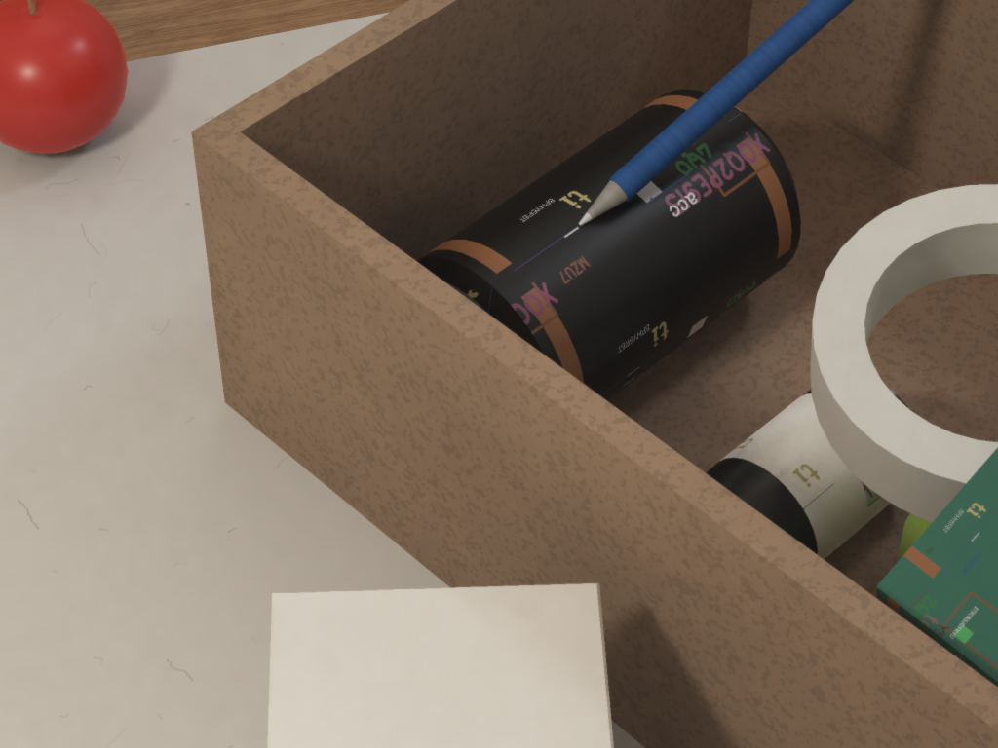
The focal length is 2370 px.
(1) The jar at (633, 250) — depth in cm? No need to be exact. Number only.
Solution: 74
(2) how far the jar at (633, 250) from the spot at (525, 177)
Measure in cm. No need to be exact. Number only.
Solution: 10
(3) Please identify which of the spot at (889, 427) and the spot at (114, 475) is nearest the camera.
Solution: spot at (889, 427)
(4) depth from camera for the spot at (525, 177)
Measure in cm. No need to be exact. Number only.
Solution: 83
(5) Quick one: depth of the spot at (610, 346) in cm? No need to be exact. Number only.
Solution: 74
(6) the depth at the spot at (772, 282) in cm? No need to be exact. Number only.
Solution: 82
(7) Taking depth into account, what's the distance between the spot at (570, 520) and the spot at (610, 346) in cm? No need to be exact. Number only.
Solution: 10
